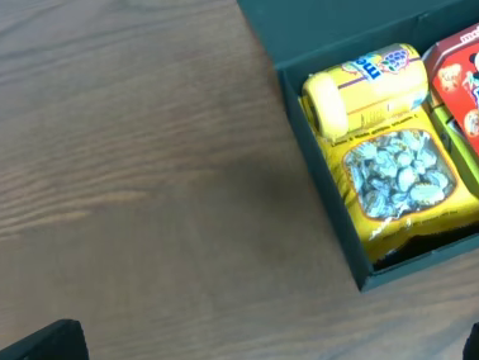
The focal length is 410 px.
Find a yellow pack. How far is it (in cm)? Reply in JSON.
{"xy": [409, 199], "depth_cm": 32.8}
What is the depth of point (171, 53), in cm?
45.3
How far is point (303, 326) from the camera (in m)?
0.34
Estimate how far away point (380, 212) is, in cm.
32.8
